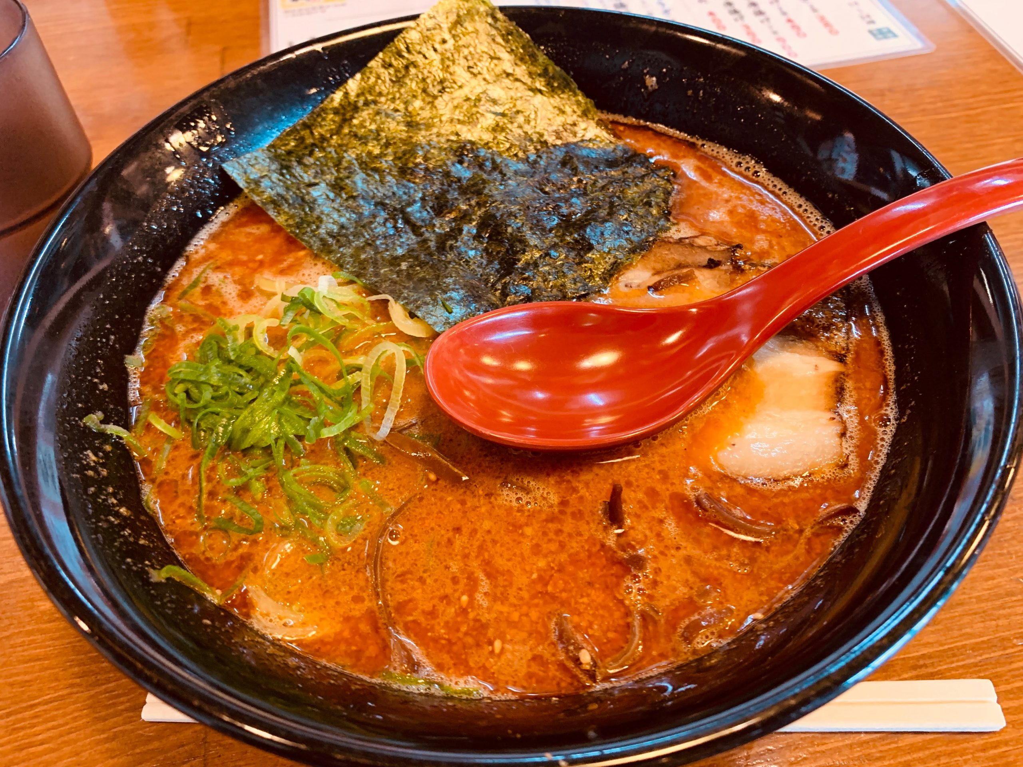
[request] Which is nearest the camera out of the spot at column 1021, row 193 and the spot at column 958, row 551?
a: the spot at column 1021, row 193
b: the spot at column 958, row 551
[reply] b
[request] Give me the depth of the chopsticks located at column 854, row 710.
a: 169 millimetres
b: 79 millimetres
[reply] a
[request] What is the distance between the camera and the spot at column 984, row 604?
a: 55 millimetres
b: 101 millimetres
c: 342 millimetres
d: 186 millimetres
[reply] d
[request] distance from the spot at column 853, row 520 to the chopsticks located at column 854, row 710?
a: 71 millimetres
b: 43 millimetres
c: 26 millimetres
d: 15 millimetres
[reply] b
